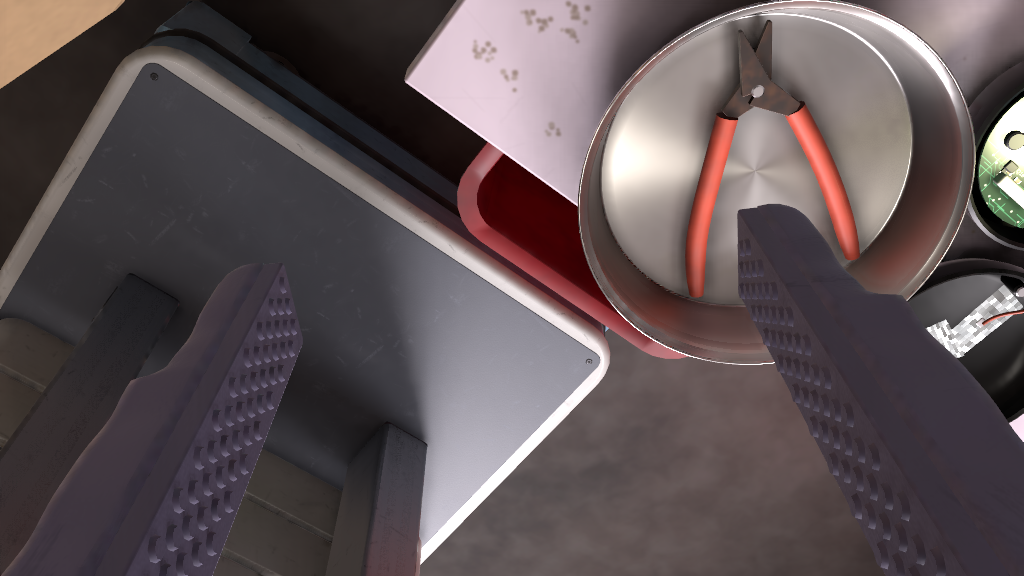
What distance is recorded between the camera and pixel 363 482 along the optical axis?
94.1cm

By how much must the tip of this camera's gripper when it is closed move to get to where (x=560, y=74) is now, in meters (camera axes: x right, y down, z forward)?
(0.019, -0.083, 0.201)

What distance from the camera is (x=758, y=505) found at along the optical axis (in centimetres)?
135.8

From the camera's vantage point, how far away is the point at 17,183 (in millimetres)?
1089

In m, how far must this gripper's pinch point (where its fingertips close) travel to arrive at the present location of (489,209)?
0.62

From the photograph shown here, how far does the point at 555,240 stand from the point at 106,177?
1.369 feet

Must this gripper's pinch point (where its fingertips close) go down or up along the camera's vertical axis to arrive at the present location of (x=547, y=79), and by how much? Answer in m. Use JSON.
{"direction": "up", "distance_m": 0.081}

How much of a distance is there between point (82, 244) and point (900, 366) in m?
0.90

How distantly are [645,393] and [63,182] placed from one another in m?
0.76

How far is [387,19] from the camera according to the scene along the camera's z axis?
1006mm

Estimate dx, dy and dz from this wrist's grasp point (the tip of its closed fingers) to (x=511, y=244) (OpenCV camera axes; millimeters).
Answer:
(-1, -34, 606)

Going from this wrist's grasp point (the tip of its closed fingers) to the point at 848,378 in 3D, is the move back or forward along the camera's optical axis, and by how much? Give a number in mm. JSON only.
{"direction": "back", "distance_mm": 57}

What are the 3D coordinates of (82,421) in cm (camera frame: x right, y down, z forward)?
(-33.8, 10.5, 72.9)

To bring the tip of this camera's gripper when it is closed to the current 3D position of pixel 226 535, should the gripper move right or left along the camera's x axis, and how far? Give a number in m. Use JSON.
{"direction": "left", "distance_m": 0.039}

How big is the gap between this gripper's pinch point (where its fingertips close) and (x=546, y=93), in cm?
21.9

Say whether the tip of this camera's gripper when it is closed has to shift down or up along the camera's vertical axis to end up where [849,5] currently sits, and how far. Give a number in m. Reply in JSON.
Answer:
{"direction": "up", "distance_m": 0.095}

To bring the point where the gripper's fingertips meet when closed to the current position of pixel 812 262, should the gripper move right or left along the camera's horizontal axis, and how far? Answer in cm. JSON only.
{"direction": "right", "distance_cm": 4.5}

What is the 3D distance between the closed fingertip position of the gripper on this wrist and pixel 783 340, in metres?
0.05

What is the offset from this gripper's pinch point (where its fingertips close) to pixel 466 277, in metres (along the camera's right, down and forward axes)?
(-0.045, -0.008, 0.744)

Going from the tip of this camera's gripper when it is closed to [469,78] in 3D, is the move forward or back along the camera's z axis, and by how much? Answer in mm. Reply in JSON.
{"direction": "forward", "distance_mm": 201}
